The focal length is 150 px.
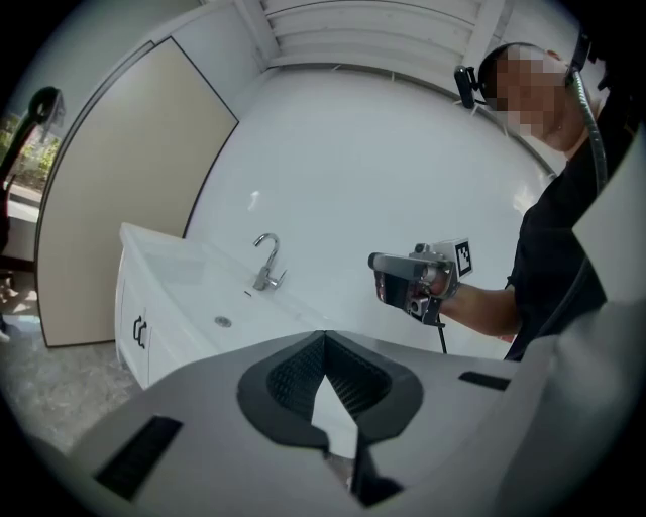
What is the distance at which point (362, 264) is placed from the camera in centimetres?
66.4

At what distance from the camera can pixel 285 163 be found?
2.599 ft

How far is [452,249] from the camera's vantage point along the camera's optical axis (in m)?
0.20

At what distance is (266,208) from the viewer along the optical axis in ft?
2.54

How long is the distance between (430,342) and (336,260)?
594 millimetres

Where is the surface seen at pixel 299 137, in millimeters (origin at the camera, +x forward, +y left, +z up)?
(804, 145, 762)

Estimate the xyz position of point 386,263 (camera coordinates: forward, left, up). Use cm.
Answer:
(21.2, -9.3, -0.6)

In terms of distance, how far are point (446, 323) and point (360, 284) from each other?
455mm

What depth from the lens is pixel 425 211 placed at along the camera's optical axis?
642 mm

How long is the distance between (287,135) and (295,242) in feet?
2.43

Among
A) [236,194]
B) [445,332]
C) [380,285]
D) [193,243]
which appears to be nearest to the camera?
[380,285]

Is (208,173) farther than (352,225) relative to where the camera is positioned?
Yes

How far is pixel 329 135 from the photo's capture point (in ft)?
2.54

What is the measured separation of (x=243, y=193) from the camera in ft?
2.67

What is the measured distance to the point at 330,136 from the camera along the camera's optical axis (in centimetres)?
77.2

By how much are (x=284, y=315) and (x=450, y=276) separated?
0.55 metres

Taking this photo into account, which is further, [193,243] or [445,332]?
[193,243]
